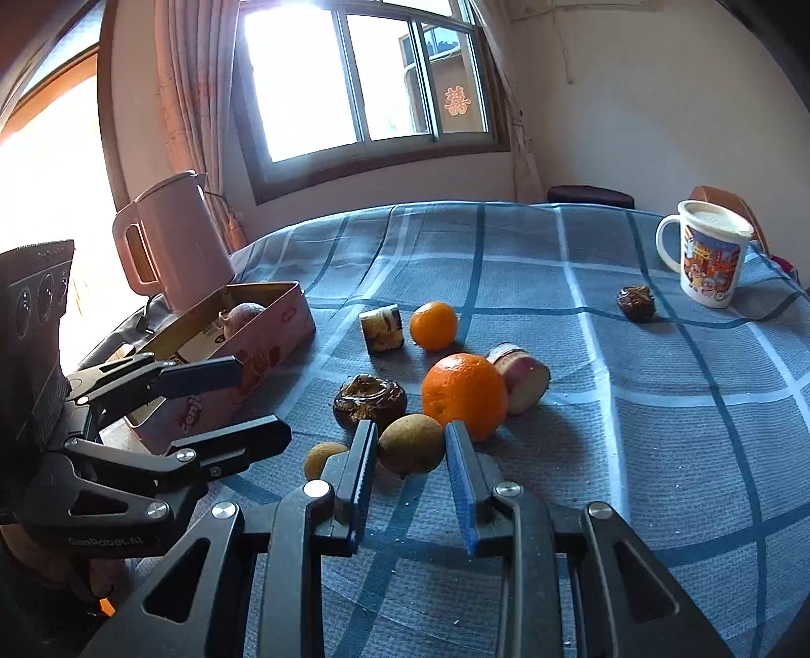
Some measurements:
1. Identify the pink kettle and give its position relative to the camera as x, y, z in cm, using the axes x forward, y right, z down.
(36.8, -37.9, -16.0)
